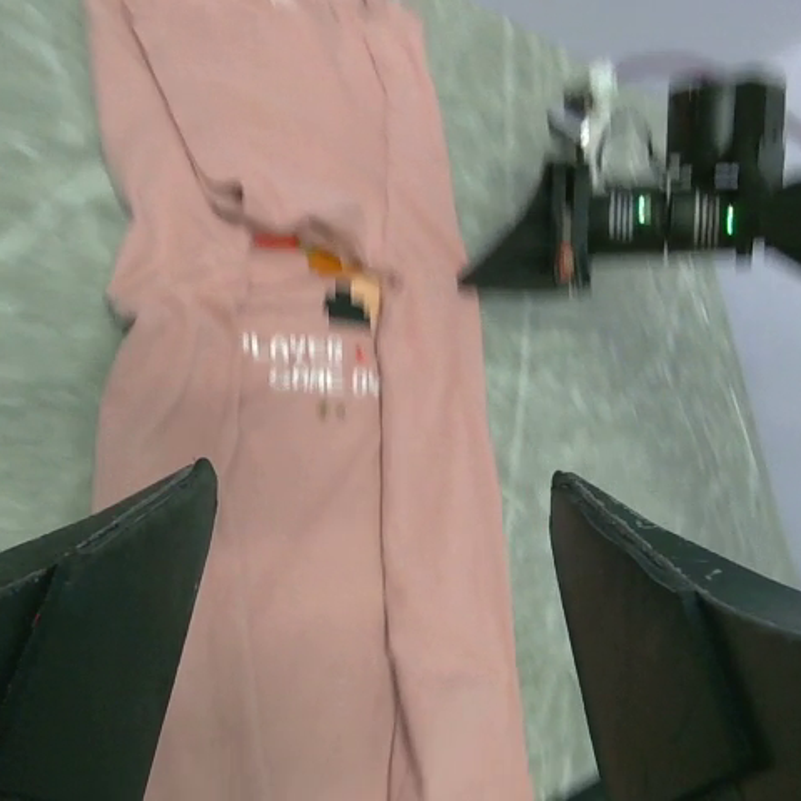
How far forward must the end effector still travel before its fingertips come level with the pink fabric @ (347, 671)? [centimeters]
4.2 centimeters from the fingertips.

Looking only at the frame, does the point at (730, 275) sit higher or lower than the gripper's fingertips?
The point at (730, 275) is higher in the frame.

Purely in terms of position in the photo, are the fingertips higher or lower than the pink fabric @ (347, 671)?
The fingertips are higher in the photo.

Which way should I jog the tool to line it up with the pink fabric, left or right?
Easy: left.

